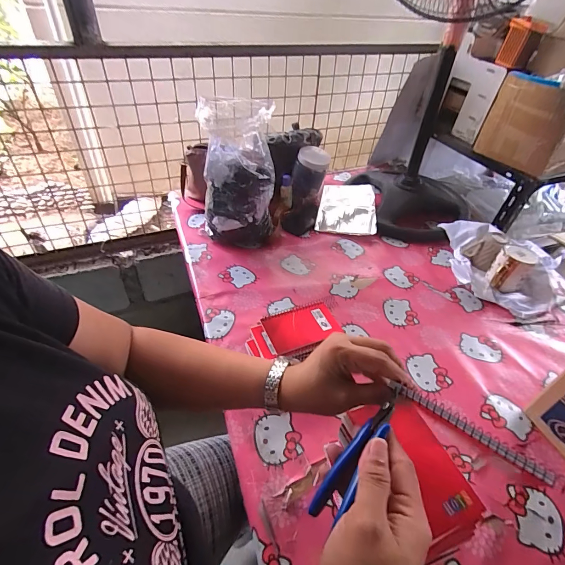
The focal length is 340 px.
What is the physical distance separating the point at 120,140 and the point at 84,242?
351mm

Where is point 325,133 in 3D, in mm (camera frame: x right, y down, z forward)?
(148, -512, 1171)

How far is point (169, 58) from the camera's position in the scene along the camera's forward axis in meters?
0.85

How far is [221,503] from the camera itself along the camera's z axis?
1.737ft

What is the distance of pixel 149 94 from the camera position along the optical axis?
0.89 meters

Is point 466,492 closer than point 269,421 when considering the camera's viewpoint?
Yes

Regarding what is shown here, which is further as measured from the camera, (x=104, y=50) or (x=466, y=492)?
(x=104, y=50)

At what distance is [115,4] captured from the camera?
1.76m

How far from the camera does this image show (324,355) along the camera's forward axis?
0.33 m

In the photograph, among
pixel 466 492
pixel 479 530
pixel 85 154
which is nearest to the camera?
pixel 466 492

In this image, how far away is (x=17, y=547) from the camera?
17.8 cm

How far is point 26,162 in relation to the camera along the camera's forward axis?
0.89 m

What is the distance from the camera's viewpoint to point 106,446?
0.830 ft

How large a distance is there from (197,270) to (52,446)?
0.61 metres

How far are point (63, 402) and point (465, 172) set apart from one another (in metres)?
1.61

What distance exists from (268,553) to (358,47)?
122.6cm

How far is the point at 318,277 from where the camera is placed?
2.747 ft

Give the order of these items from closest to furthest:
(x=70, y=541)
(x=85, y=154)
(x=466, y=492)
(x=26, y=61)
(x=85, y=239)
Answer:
(x=70, y=541) → (x=466, y=492) → (x=26, y=61) → (x=85, y=154) → (x=85, y=239)

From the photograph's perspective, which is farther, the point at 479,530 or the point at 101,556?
the point at 479,530

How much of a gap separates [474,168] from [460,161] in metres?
0.09

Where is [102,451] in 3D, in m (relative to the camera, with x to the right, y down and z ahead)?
(-0.131, 0.123, 0.249)

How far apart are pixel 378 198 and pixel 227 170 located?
603 millimetres

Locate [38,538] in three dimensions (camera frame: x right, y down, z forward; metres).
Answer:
(-0.136, 0.142, 0.189)
